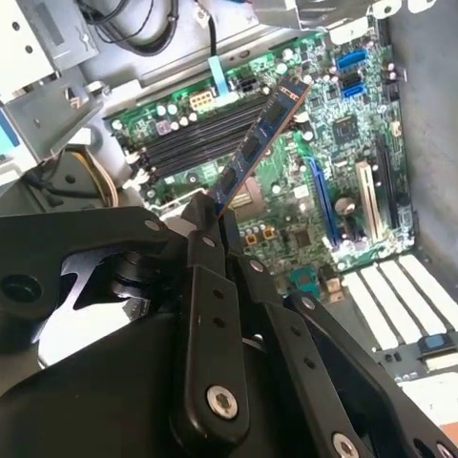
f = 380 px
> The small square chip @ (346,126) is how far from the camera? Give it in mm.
Roughly 338 mm.
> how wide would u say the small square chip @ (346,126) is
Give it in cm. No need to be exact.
Roughly 2 cm.
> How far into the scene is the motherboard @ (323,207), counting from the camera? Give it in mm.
Roughly 369 mm.
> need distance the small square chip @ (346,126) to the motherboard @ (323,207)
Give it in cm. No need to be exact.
Roughly 8 cm.
